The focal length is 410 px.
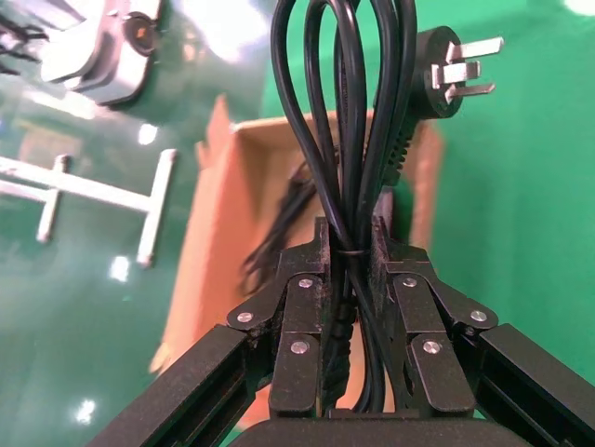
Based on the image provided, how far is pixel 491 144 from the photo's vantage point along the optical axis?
289 millimetres

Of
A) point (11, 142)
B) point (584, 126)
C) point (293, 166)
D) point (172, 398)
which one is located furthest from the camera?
point (11, 142)

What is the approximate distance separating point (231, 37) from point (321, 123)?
5.674 ft

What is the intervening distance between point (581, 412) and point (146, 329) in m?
1.67

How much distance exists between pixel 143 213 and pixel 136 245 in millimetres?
135

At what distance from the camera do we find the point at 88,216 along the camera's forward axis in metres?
1.98

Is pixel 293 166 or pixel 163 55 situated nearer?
pixel 293 166

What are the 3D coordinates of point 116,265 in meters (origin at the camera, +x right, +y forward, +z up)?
(-0.766, 1.777, -0.181)

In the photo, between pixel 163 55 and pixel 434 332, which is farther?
pixel 163 55

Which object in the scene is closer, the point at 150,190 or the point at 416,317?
the point at 416,317

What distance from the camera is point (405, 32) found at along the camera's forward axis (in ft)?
0.42

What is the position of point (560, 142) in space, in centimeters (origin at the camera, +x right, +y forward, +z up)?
(18.0, 26.3, 5.6)

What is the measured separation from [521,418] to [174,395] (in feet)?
0.26

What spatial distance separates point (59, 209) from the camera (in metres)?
2.15

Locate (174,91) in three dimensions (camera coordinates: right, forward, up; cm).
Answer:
(-53.9, 183.3, 58.2)

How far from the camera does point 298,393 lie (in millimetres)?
83

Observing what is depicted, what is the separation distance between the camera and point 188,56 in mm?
1832

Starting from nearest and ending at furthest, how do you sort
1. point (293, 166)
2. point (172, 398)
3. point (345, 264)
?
point (172, 398)
point (345, 264)
point (293, 166)

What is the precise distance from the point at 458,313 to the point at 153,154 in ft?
6.10

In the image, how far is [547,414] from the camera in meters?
0.08

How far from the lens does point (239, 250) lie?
370 mm

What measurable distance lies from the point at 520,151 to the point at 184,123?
164.1cm

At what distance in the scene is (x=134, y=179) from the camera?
72.95 inches
